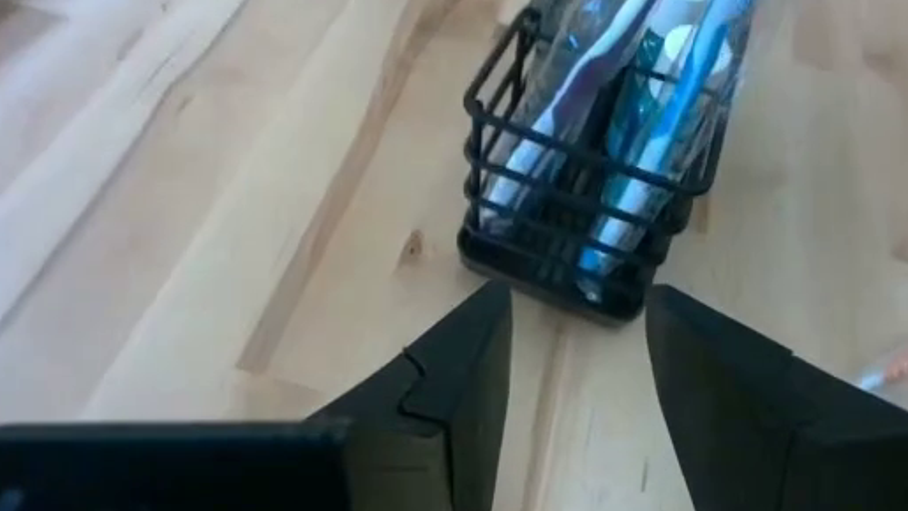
[request] What's the left/right, up/down, in/out move that gets the jaws onto the toothbrush at column 596, row 67?
A. right by 1.6 centimeters / up by 3.0 centimeters / forward by 13.4 centimeters B. right by 1.6 centimeters / down by 3.0 centimeters / forward by 13.4 centimeters
[reply] A
